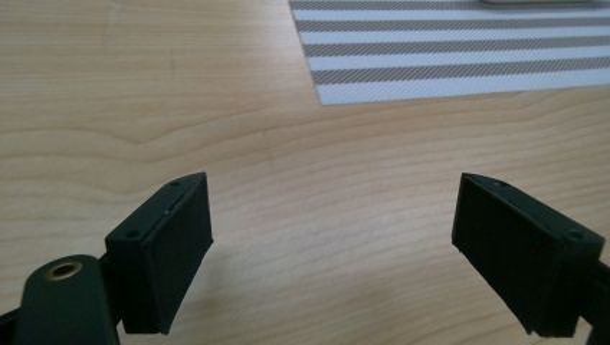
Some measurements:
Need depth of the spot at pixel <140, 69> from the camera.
roughly 6.4 inches
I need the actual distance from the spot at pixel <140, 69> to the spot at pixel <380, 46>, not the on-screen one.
roughly 5.5 inches
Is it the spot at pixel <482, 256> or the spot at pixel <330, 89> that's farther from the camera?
the spot at pixel <330, 89>
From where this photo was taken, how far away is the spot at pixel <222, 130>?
roughly 5.9 inches
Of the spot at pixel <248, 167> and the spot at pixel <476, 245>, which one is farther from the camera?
the spot at pixel <248, 167>
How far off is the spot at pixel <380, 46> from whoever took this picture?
roughly 7.7 inches
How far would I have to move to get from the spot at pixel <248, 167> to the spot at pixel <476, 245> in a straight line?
roughly 3.7 inches
